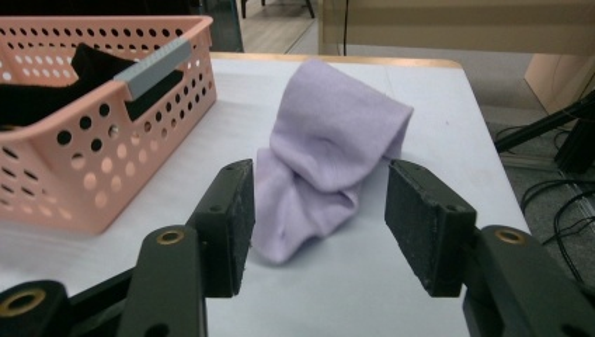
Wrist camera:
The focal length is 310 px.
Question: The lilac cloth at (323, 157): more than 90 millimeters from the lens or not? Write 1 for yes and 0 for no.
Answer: 1

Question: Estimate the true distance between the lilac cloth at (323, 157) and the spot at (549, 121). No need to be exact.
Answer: 1308 millimeters

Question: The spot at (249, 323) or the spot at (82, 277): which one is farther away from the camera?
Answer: the spot at (82, 277)

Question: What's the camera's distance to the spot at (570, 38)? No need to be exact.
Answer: 1266 millimeters

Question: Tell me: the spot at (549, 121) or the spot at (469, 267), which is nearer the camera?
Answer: the spot at (469, 267)

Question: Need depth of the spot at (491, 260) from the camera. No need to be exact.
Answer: 61 millimeters

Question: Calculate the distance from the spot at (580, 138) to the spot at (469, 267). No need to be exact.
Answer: 1461 millimeters

